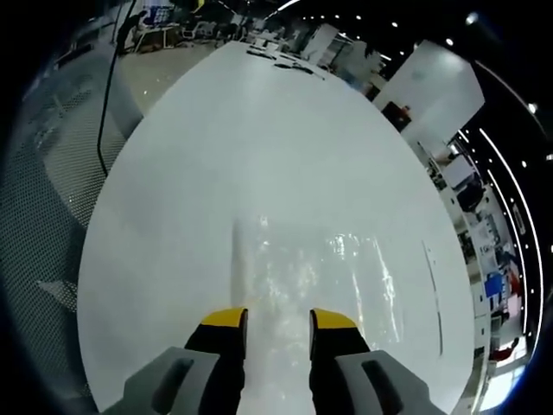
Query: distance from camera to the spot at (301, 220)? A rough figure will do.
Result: Estimated at 21 cm.
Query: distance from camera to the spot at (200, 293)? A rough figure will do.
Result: Estimated at 13 cm.
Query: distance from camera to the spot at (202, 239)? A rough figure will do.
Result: Estimated at 15 cm.
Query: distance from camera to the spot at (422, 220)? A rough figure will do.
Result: Estimated at 38 cm.
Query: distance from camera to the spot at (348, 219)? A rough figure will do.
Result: Estimated at 25 cm.
